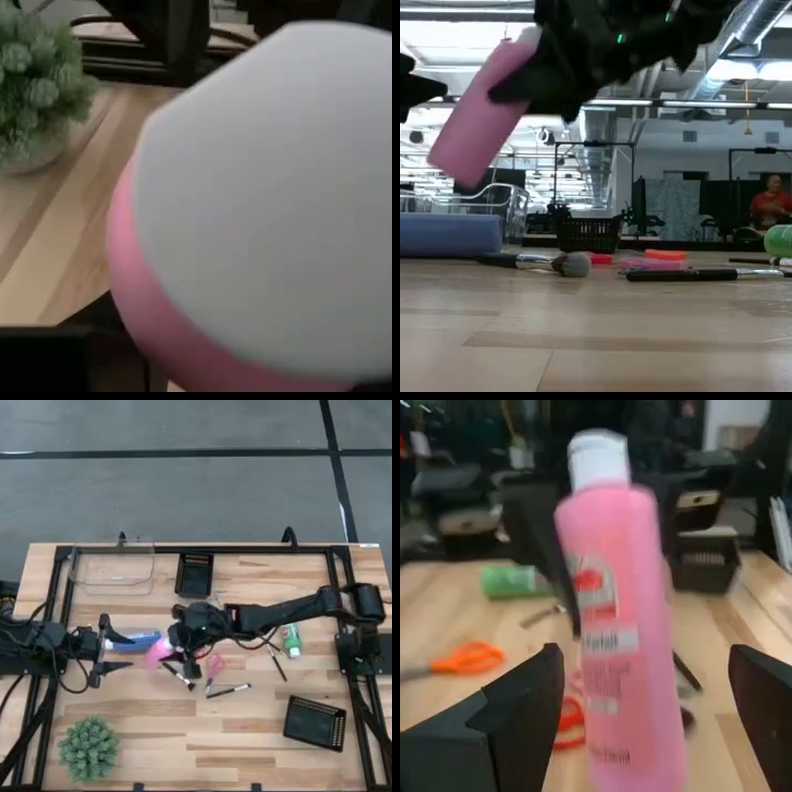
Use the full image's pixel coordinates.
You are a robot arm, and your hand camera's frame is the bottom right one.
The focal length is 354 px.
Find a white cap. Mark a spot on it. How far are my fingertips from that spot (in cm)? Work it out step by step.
Where the fingertips would meet: at (653, 660), depth ≈ 11.0 cm
White cap: at (596, 457), depth ≈ 15.6 cm
Ahead = object depth - fingertip depth = 15.6 - 11.0 = 4.6 cm
Right of the fingertips ≈ -2.1 cm
Down from the fingertips ≈ -8.2 cm
Total distance = √(ahead² + right² + down²) = √(4.6² + (-2.1)² + (-8.2)²) = 9.6 cm
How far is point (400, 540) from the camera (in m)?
3.223
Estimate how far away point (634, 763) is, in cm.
14.5
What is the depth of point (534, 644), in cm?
43.4
